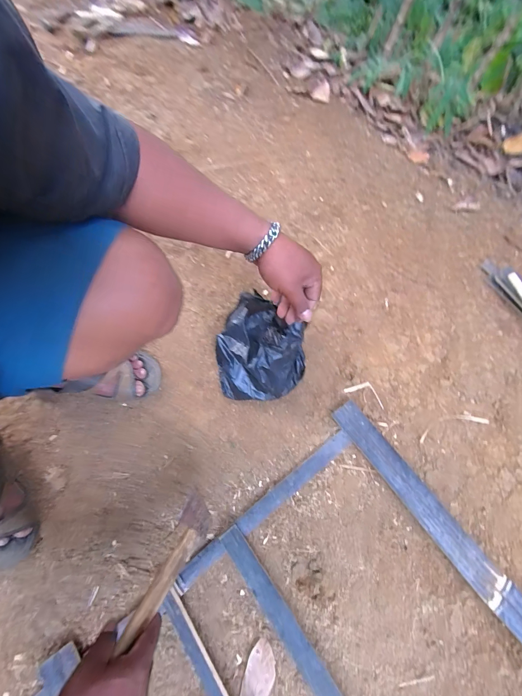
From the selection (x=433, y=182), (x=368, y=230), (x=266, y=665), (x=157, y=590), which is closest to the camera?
(x=157, y=590)

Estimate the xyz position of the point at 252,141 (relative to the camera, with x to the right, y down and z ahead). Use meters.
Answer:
(-0.025, -0.594, 0.912)

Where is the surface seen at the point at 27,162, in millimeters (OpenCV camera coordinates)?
(-131, -104, 179)

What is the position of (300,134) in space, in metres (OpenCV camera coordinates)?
(0.118, -0.632, 0.940)

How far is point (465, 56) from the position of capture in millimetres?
1044

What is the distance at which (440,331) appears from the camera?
68.7 centimetres

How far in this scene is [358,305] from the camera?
713 millimetres

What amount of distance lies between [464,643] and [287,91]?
1.442m

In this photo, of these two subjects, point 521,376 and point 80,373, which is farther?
point 521,376

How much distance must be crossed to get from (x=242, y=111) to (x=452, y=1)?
24.84 inches

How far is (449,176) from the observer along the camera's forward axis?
3.025 ft

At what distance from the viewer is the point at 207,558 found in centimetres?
52.8

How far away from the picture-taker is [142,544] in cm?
54.5

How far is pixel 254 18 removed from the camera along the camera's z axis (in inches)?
48.31

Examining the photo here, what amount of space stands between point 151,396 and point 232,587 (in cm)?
36.5

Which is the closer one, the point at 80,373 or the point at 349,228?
the point at 80,373

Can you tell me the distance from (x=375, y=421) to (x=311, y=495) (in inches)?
7.42

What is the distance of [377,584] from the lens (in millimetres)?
529

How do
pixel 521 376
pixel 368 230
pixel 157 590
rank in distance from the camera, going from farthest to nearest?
pixel 368 230, pixel 521 376, pixel 157 590

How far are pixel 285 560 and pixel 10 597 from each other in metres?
0.448

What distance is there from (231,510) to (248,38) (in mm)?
1573

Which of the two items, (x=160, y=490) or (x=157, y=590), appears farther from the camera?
(x=160, y=490)

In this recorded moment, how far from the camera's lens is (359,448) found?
0.595 m
